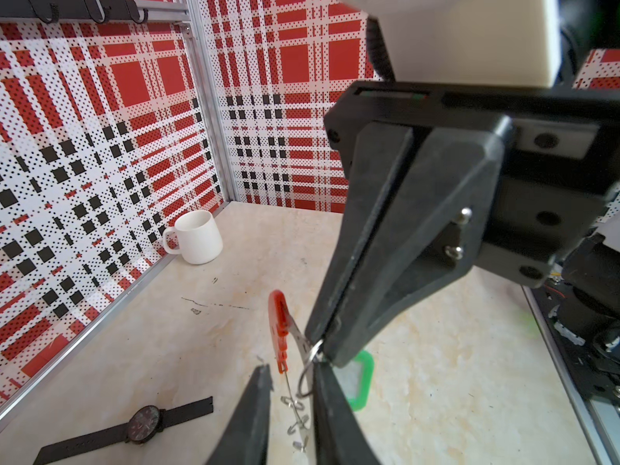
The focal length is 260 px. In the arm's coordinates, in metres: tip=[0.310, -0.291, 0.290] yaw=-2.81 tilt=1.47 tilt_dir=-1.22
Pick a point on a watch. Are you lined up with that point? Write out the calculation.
Watch: at (143, 423)
Where the gripper would land, going straight down: below the image
Offset right in the image ≈ -0.227 m
Offset up in the image ≈ 0.105 m
Image right, in the arm's axes = (cos(yaw), sin(yaw)) = (cos(-2.81), sin(-2.81)) = (-0.946, -0.326)
Image up, in the arm's axes = (-sin(yaw), cos(yaw)) = (0.326, -0.946)
Move = offset right · image right + offset up · image up = -0.227 · (-0.946, -0.326) + 0.105 · (0.326, -0.946) = (0.249, -0.025) m
Goal = tip + move = (0.310, -0.291) + (0.249, -0.025) = (0.559, -0.316) m
Length of the move = √(0.249² + (-0.025)²) = 0.250 m
Lined up (within 0.02 m)? 0.250 ≥ 0.02, so no
